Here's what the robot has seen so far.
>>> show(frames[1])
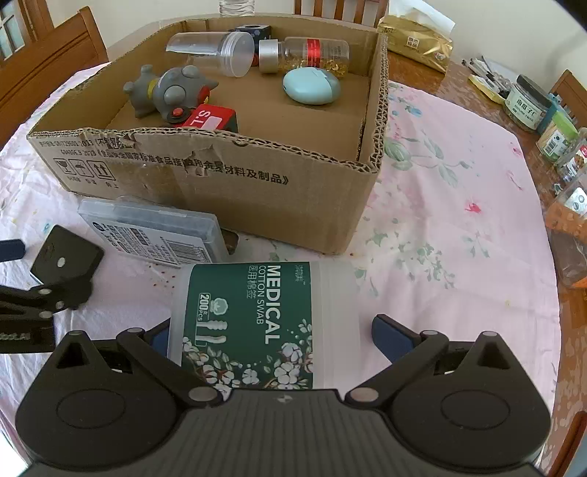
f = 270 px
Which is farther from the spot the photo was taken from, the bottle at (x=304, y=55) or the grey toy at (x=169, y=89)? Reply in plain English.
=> the bottle
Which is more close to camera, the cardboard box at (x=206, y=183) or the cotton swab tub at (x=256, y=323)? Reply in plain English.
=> Closer: the cotton swab tub
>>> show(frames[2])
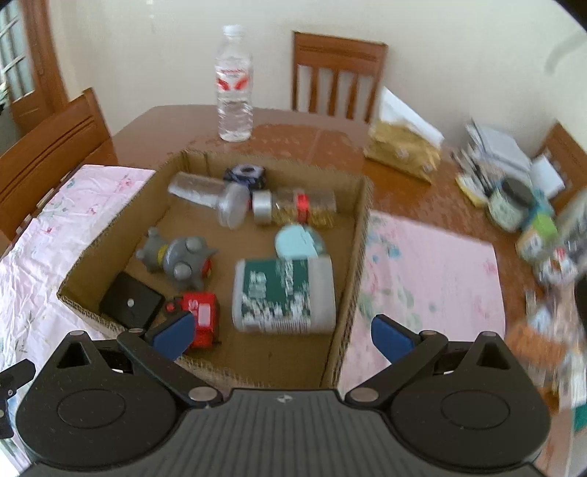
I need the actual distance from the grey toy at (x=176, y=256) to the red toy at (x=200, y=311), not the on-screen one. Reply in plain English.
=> ~0.058 m
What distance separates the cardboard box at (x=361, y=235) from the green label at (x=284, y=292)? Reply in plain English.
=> ~0.090 m
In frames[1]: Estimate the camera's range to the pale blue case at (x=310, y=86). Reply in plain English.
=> It's about 0.207 m away.
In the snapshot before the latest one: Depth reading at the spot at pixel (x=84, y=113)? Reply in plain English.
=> Around 0.178 m.
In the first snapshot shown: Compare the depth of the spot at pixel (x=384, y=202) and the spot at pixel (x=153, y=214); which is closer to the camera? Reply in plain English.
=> I'd say the spot at pixel (x=153, y=214).
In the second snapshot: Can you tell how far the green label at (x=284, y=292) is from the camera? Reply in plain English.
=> The depth is 0.219 m.
